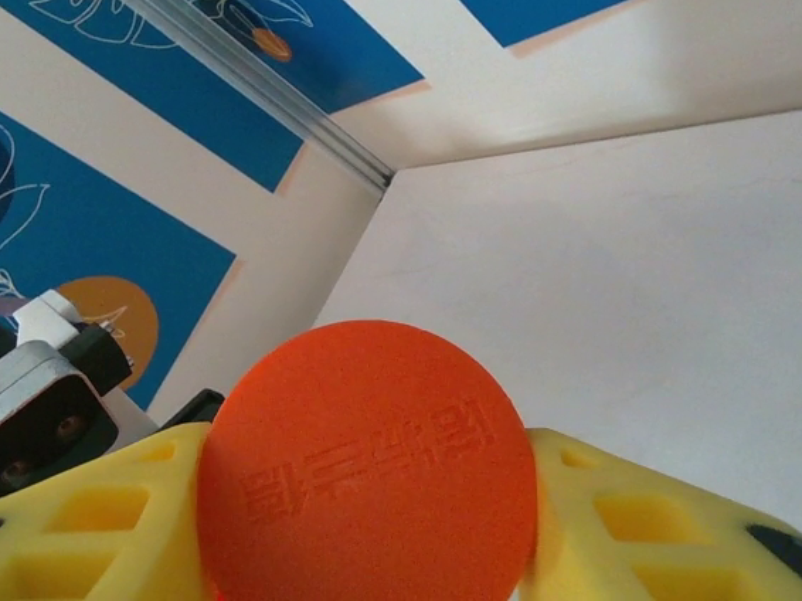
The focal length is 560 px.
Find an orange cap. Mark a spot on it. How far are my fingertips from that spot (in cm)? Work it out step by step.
Where the fingertips would meet: pixel (370, 459), depth ≈ 9.4 cm
Orange cap: pixel (367, 469), depth ≈ 8.2 cm
Forward = object depth − fingertip depth = 8.2 − 9.4 = -1.2 cm
Right of the fingertips ≈ -0.1 cm
Down from the fingertips ≈ -0.3 cm
Straight-line distance = √(forward² + right² + down²) = √((-1.2)² + (-0.1)² + (-0.3)²) = 1.2 cm
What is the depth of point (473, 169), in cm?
69.9
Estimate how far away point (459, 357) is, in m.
0.09
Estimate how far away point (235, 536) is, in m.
0.08
